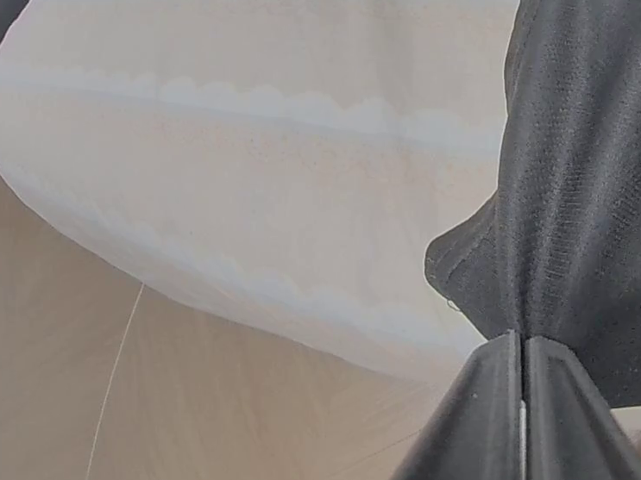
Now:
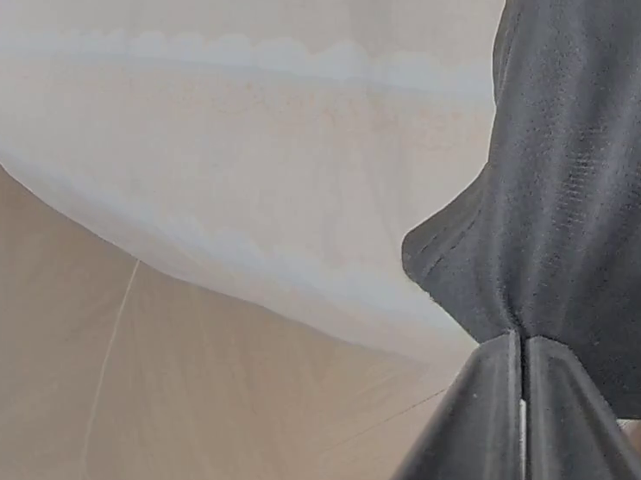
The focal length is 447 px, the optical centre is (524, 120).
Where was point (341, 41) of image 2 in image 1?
[369, 97]
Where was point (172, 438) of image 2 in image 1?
[177, 461]
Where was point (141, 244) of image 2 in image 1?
[171, 278]
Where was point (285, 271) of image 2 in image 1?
[322, 309]
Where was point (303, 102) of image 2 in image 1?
[336, 154]
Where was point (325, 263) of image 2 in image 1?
[361, 301]
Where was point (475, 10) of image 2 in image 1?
[493, 71]
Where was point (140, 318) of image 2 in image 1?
[145, 342]
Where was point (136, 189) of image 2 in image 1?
[172, 229]
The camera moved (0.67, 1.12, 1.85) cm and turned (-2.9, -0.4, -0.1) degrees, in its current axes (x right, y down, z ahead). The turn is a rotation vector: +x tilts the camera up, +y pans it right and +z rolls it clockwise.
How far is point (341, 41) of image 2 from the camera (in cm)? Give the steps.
In image 1: (369, 97)
Lens distortion: too large to triangulate
Estimated depth ~ 16.2 cm
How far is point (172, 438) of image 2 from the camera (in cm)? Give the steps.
In image 1: (177, 461)
Lens distortion: too large to triangulate
Estimated depth ~ 43.8 cm
